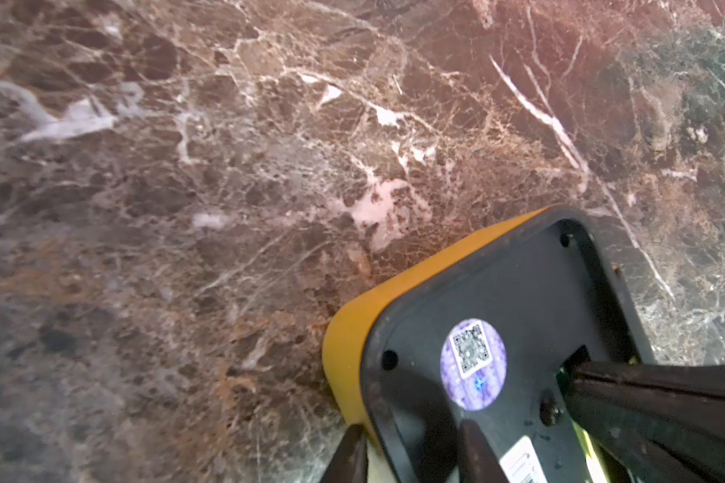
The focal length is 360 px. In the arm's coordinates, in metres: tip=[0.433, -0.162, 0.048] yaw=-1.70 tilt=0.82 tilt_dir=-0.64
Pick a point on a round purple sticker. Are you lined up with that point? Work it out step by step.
Round purple sticker: at (474, 360)
Where the gripper would land if lowered straight down: (410, 440)
Error right in the picture ≈ 0.018 m
Error up in the picture ≈ 0.018 m
Picture right, in the arm's axes = (cos(yaw), sin(yaw)) = (cos(-1.70), sin(-1.70)) = (-0.129, -0.992)
Picture up, in the arm's axes = (-sin(yaw), cos(yaw)) = (0.992, -0.129)
Move = error right × picture right + error up × picture up = 0.018 × (-0.129, -0.992) + 0.018 × (0.992, -0.129) = (0.016, -0.020) m
Target = tip + move = (0.433, -0.162) + (0.016, -0.020) = (0.449, -0.182) m
Length of the move = √(0.016² + (-0.020)²) = 0.026 m
Lined up (within 0.02 m)? 0.026 ≥ 0.02, so no
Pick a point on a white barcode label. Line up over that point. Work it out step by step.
White barcode label: at (520, 465)
Where the gripper would land if lowered straight down: (410, 440)
Error right in the picture ≈ 0.034 m
Error up in the picture ≈ -0.010 m
Picture right, in the arm's axes = (cos(yaw), sin(yaw)) = (cos(-1.70), sin(-1.70)) = (-0.129, -0.992)
Picture up, in the arm's axes = (-sin(yaw), cos(yaw)) = (0.992, -0.129)
Move = error right × picture right + error up × picture up = 0.034 × (-0.129, -0.992) + (-0.010) × (0.992, -0.129) = (-0.014, -0.032) m
Target = tip + move = (0.433, -0.162) + (-0.014, -0.032) = (0.419, -0.194) m
Length of the move = √((-0.014)² + (-0.032)²) = 0.035 m
Lined up before moving (within 0.02 m)? 0.035 ≥ 0.02, so no
